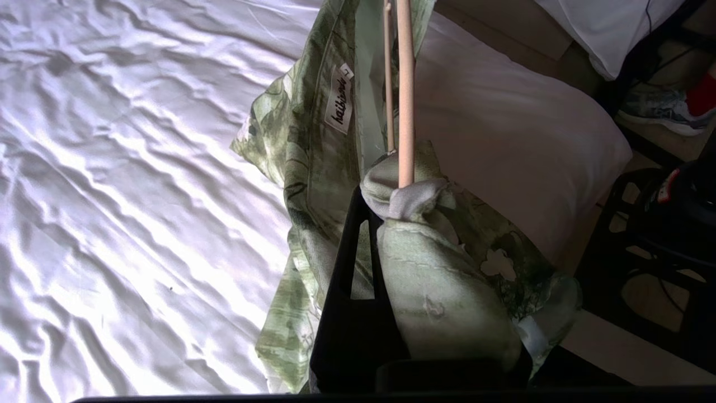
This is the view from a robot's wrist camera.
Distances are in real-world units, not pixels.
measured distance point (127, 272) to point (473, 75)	554 millimetres
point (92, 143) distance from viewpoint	500 millimetres
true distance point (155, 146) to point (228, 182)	123 millimetres
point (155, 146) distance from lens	500 millimetres
